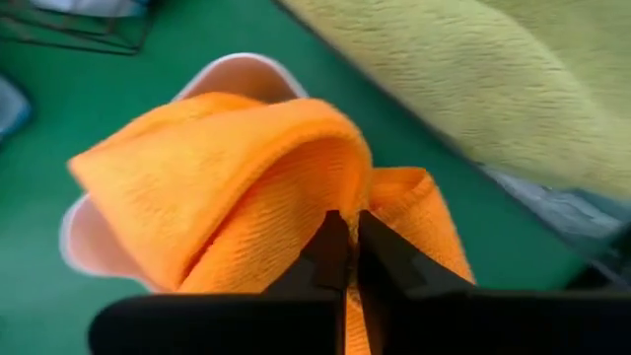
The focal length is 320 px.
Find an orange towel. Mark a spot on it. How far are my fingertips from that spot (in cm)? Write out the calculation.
Where the fingertips would meet: pixel (346, 233), depth ≈ 10.9 cm
Orange towel: pixel (215, 180), depth ≈ 9.9 cm
Forward = object depth − fingertip depth = 9.9 − 10.9 = -1.0 cm
Right of the fingertips ≈ -4.1 cm
Down from the fingertips ≈ -1.8 cm
Distance = √(forward² + right² + down²) = √((-1.0)² + (-4.1)² + (-1.8)²) = 4.6 cm
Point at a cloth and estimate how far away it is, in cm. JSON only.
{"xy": [507, 69], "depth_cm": 12.3}
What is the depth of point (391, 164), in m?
0.205
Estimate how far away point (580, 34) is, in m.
0.141
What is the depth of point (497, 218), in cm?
19.8
